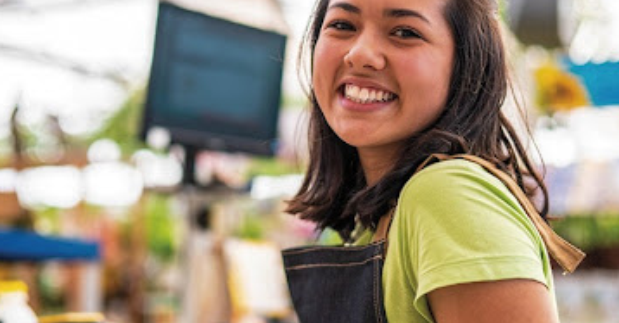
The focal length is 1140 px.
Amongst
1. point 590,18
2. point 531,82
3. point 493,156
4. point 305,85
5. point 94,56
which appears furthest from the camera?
point 94,56

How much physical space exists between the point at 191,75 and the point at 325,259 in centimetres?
160

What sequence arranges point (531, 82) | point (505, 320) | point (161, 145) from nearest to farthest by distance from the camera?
1. point (505, 320)
2. point (161, 145)
3. point (531, 82)

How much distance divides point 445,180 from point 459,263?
0.10 m

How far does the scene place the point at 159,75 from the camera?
2804 millimetres

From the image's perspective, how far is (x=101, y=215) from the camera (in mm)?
6619

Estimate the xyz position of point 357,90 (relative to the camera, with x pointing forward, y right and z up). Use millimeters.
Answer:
(1340, 55, 83)

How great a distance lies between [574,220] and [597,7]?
1447 millimetres

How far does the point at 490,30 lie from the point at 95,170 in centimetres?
489

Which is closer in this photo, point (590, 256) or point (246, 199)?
point (246, 199)

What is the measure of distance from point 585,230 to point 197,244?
177 cm

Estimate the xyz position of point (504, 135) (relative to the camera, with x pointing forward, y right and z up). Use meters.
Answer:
(1.37, 0.23, 0.03)

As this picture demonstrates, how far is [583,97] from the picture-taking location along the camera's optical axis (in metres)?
3.82

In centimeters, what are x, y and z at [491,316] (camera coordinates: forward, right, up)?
(109, 17, -15)

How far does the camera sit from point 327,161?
5.02 ft

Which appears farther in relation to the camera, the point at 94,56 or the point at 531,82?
the point at 94,56

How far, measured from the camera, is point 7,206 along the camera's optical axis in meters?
4.97

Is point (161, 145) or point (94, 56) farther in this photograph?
point (94, 56)

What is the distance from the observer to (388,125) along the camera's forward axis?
4.35ft

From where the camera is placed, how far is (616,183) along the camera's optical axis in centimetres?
403

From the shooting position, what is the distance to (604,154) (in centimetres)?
423

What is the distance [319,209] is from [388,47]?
0.30 meters

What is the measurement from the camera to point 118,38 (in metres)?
11.8
